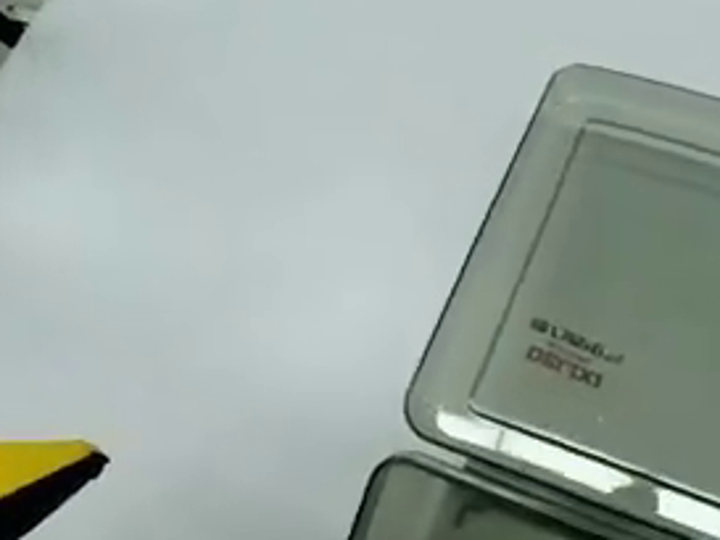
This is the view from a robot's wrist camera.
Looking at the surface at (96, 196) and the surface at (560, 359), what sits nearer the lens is the surface at (560, 359).
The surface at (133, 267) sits 253 mm from the camera.
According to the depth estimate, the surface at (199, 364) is 213 mm from the camera.
